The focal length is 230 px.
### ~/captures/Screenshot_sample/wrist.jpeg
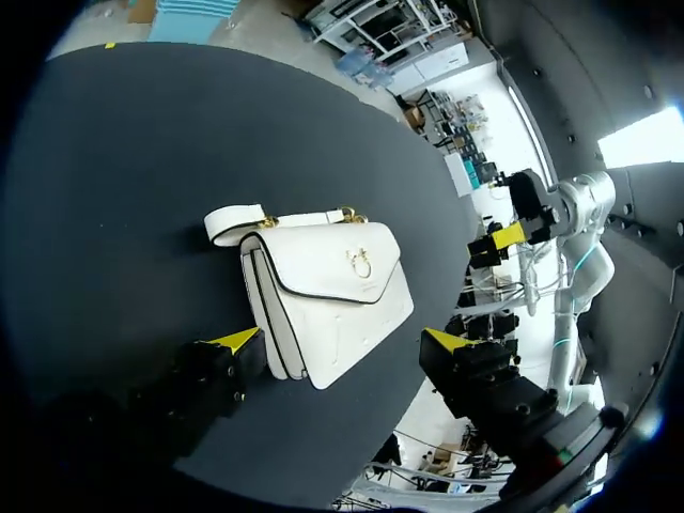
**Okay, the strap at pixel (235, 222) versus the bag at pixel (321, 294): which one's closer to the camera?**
That's the strap.

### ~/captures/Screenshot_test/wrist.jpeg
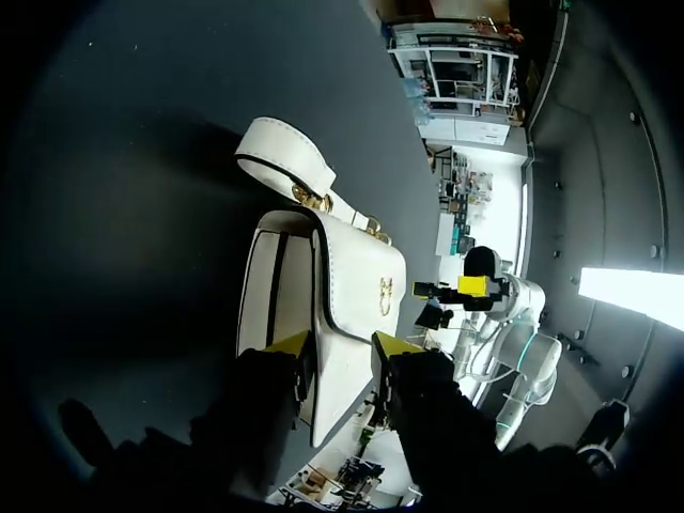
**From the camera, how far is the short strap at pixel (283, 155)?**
That's 9.3 cm.

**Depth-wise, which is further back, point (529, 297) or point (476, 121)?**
Point (476, 121) is more distant.

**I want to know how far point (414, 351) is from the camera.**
The depth is 9.1 cm.

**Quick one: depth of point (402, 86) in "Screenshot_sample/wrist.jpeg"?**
About 375.7 cm.

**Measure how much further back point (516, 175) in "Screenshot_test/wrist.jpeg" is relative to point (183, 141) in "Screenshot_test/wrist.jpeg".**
Point (516, 175) in "Screenshot_test/wrist.jpeg" sits 424.5 cm further back.

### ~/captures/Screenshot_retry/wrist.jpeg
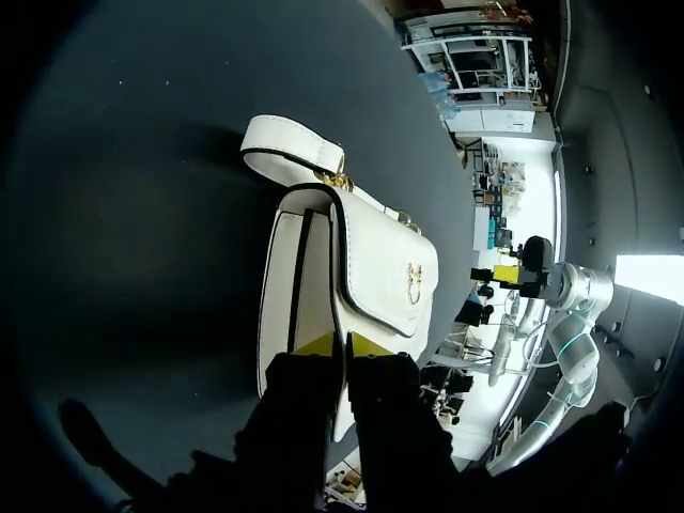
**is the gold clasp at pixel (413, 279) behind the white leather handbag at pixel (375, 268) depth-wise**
yes

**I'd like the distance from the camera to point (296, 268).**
12.2 cm, roughly.

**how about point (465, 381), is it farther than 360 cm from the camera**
no

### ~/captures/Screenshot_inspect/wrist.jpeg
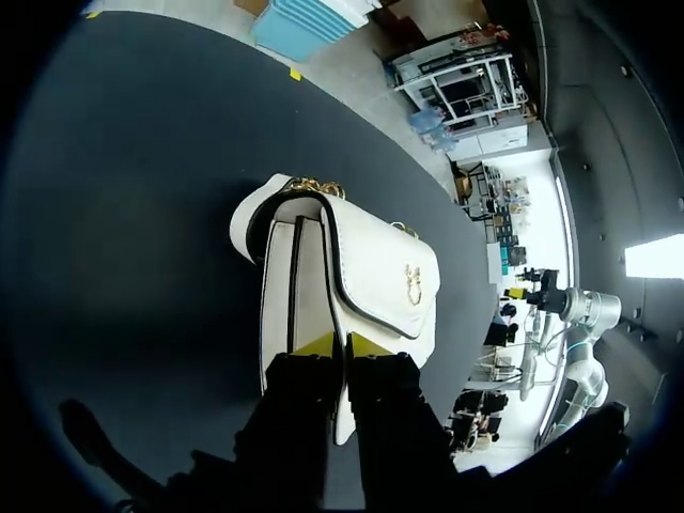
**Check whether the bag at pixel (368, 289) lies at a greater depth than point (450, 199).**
no

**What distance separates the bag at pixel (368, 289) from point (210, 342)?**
10.5 cm or so.

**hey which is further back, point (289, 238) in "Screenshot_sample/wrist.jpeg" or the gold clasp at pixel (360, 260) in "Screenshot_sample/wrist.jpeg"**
The gold clasp at pixel (360, 260) in "Screenshot_sample/wrist.jpeg".

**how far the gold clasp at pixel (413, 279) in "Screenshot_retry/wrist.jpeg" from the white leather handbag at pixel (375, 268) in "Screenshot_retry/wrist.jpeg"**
The distance is about 5.8 cm.

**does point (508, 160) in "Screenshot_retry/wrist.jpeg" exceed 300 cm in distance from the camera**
yes

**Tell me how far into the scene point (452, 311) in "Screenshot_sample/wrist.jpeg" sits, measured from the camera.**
I'd estimate 68.3 cm.

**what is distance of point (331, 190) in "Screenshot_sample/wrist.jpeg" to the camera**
About 31.9 cm.

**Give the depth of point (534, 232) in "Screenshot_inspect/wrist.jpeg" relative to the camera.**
About 385.1 cm from the camera.

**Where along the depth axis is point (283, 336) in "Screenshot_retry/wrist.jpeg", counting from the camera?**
Point (283, 336) in "Screenshot_retry/wrist.jpeg" sits about 12.7 cm away.

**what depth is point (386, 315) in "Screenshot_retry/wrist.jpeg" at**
I'd estimate 13.6 cm.

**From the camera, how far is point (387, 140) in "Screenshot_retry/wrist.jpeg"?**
Approximately 23.9 cm.

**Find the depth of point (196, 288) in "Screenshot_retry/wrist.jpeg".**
It's about 9.8 cm away.

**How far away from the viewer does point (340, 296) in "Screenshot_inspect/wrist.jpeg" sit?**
I'd estimate 11.0 cm.

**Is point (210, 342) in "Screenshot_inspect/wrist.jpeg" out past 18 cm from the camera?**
no

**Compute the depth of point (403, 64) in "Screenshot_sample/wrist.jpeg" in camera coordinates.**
Approximately 298.8 cm.

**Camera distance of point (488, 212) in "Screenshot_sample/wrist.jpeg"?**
Estimated at 435.5 cm.

